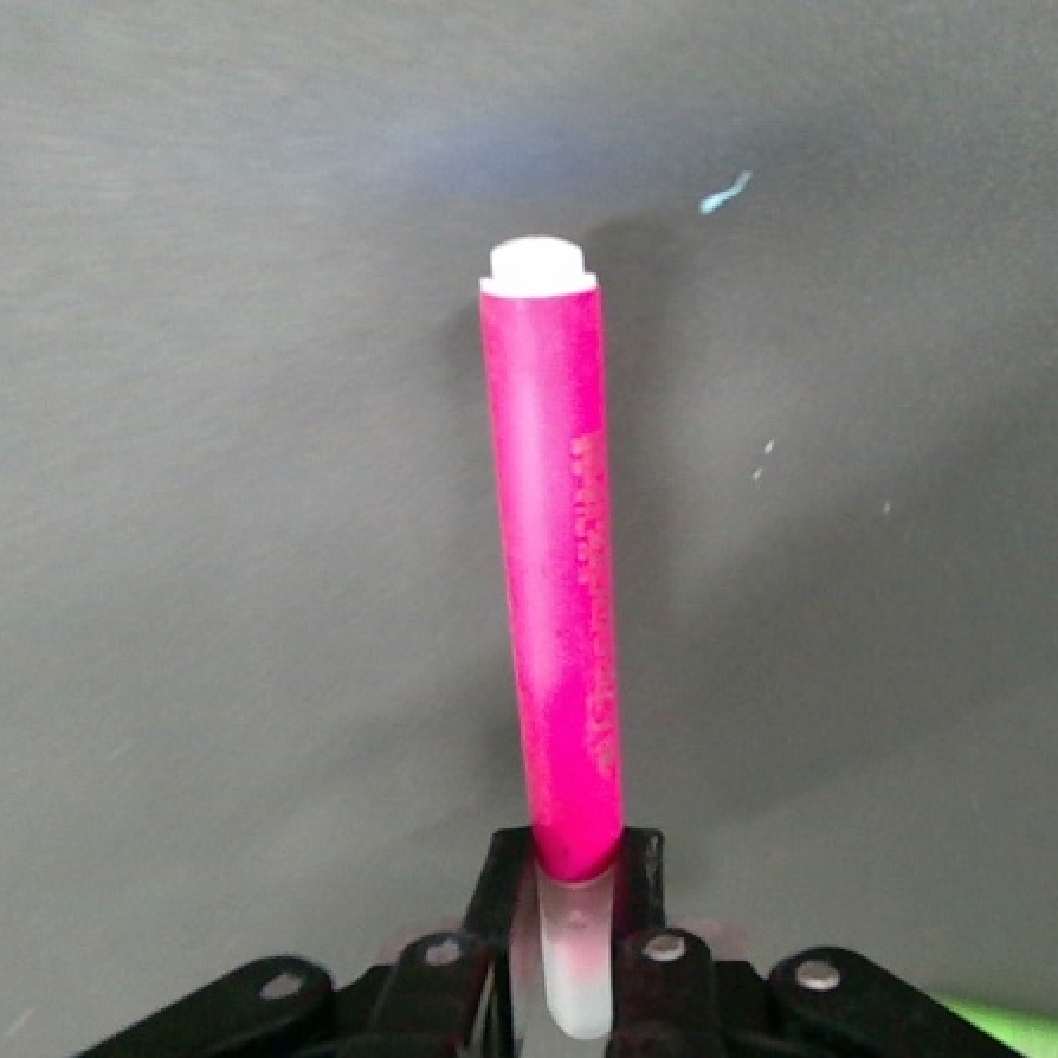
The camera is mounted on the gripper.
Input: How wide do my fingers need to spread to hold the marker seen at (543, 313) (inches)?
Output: 0.6 in, roughly.
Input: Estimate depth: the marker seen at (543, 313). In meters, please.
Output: About 0.110 m from the camera.
